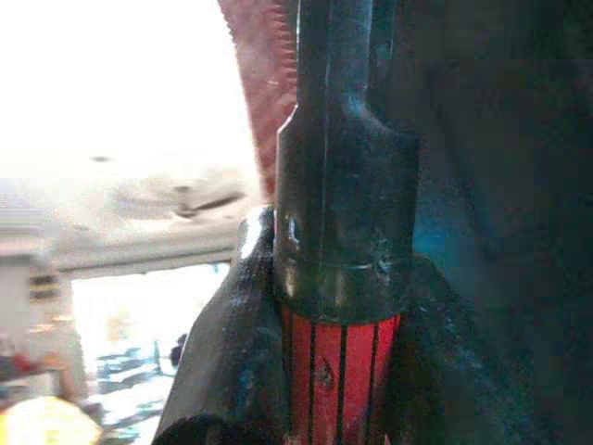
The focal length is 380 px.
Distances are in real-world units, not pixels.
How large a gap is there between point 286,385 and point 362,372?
0.013 m

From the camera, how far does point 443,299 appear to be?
0.061 metres

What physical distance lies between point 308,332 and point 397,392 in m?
0.018

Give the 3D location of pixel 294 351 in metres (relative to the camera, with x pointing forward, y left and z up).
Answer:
(0.064, 0.001, -0.022)

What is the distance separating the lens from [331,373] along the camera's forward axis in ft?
0.204

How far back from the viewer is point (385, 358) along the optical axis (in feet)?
0.196

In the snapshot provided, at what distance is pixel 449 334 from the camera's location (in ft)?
0.188

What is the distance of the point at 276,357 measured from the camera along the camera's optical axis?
0.060 meters

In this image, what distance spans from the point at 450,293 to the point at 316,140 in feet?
0.112

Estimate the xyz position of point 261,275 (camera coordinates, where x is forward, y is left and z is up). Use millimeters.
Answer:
(65, 7, -9)

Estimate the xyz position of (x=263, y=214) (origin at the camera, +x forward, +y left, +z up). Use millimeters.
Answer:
(83, 8, 2)

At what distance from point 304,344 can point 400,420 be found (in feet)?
0.068

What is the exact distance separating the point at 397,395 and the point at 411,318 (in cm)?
1.4

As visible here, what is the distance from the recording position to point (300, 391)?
67mm

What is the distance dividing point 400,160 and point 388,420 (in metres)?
0.045

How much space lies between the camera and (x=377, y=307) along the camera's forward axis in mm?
57

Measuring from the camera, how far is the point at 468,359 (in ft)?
0.179

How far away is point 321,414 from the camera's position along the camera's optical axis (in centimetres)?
6.8
